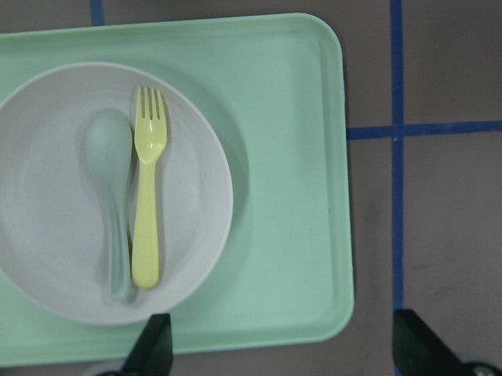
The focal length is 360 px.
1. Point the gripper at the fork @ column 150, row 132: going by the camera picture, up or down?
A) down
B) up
B
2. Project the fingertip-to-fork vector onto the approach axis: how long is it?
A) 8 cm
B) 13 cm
B
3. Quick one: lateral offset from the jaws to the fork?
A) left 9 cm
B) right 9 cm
A
